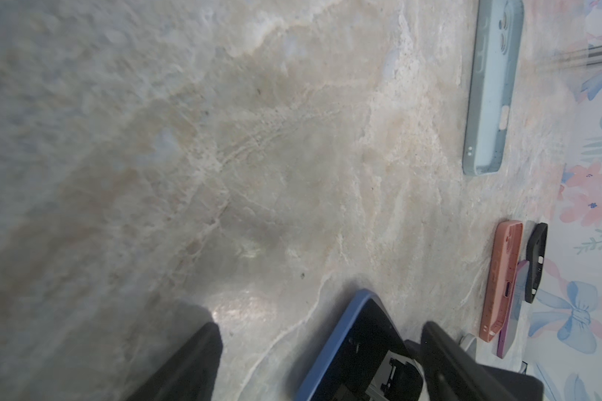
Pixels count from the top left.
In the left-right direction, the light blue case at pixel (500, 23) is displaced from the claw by 6.5 inches to the right.
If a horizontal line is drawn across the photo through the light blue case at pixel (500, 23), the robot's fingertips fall below it.
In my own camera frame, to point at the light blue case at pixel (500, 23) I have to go up.
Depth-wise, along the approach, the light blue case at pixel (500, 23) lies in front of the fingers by 7.9 inches.
